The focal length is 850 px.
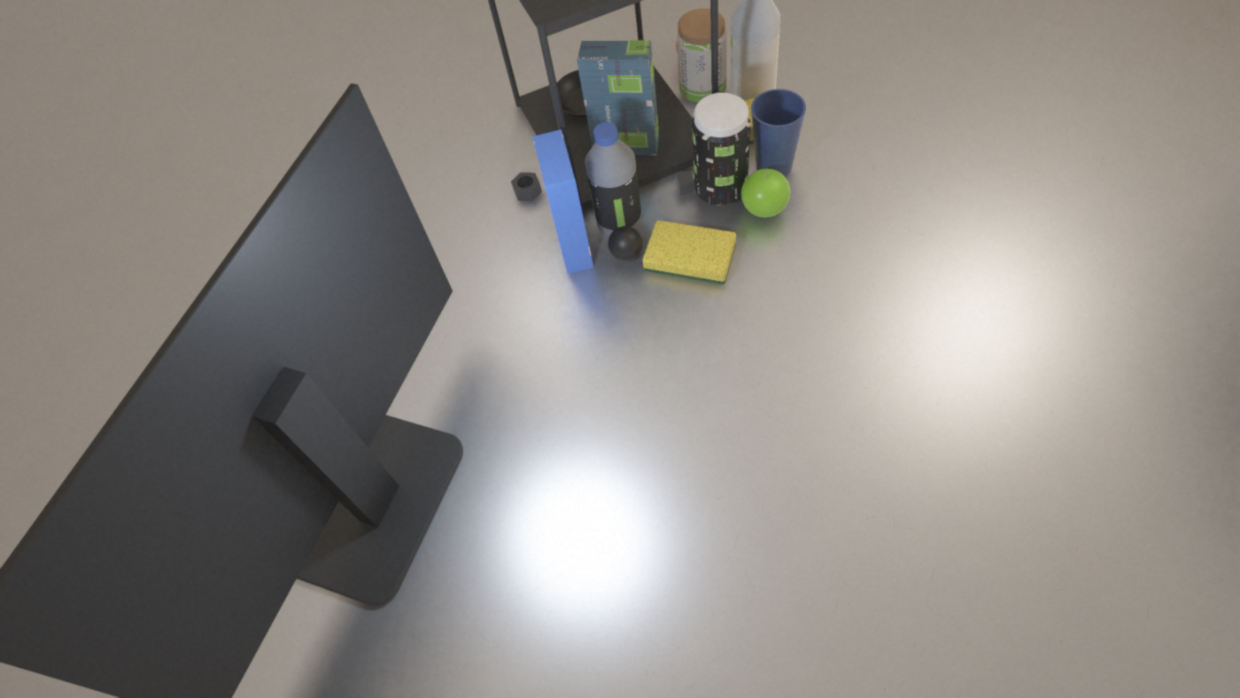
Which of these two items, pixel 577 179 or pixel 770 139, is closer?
pixel 770 139

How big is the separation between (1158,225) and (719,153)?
1.926ft

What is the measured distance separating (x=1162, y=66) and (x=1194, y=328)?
1.556 feet

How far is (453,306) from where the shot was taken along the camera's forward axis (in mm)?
1163

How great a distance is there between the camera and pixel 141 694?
720 mm

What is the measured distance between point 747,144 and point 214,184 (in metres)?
0.840

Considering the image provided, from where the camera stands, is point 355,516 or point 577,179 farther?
point 577,179

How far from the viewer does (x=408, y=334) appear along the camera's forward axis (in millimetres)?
1005

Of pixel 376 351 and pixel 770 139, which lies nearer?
pixel 376 351

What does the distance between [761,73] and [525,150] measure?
37.2cm

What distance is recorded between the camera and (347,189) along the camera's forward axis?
826mm

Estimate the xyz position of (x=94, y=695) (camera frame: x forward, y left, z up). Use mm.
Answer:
(931, 579, -382)

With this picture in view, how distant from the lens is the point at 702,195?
3.943ft

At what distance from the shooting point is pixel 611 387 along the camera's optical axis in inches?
42.13

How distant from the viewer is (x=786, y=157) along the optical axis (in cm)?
118.2

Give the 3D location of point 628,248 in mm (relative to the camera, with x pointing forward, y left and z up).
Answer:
(1138, -11, 135)

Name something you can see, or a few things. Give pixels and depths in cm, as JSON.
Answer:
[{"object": "jar", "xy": [700, 54], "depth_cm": 124.0}, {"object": "monitor", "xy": [250, 445], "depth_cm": 77.8}]

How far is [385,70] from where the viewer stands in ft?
4.742
